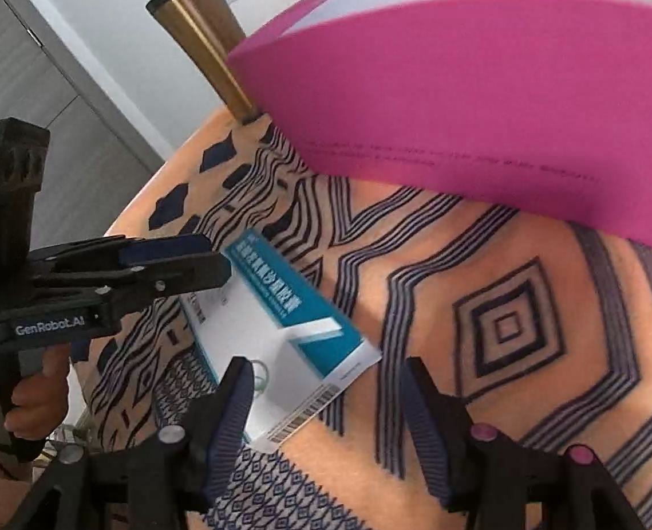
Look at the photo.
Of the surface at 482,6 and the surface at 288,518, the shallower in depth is the surface at 482,6.
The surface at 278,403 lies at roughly 13 cm from the camera.
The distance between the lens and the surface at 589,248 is 12 cm.
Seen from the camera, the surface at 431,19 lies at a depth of 9 cm.
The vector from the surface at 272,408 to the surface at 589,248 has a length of 15 cm.
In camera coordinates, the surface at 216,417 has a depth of 8 cm.
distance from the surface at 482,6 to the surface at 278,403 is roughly 16 cm
